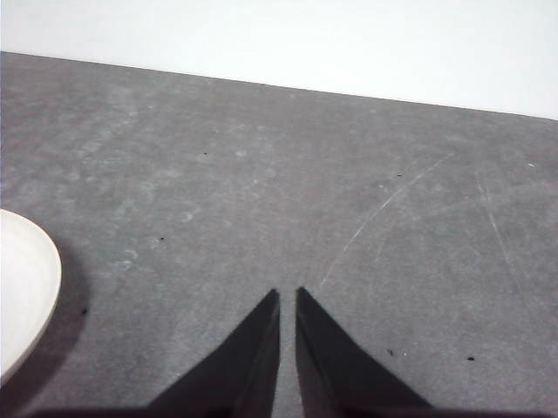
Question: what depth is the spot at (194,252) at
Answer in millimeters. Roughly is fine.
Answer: 311

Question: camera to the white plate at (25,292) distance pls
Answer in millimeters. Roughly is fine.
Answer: 249

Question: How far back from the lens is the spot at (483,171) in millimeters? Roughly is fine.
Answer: 497

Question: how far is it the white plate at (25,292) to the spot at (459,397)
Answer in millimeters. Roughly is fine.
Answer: 272

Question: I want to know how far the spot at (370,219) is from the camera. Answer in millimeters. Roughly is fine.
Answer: 378

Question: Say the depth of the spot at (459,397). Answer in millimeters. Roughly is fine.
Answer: 232

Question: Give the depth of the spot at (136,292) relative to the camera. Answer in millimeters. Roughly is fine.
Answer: 271

